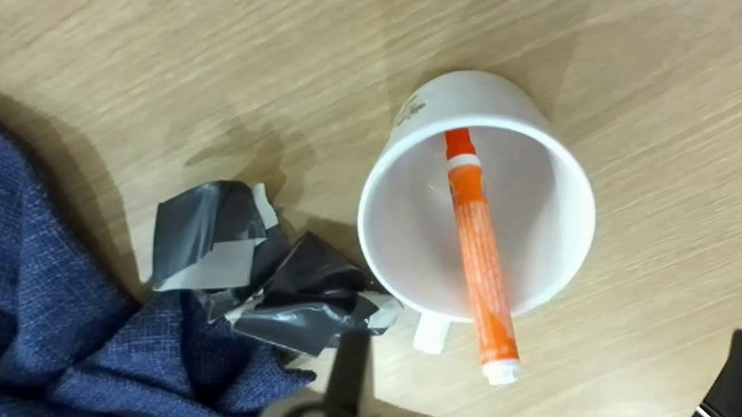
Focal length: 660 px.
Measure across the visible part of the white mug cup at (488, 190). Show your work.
Physical size ~ 8.8 cm
Edges: (367, 261), (565, 146)
Apparent size = sqrt((565 - 367)**2 + (261 - 146)**2) = 229 px
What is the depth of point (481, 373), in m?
0.422
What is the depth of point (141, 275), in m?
0.372
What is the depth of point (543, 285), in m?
0.283
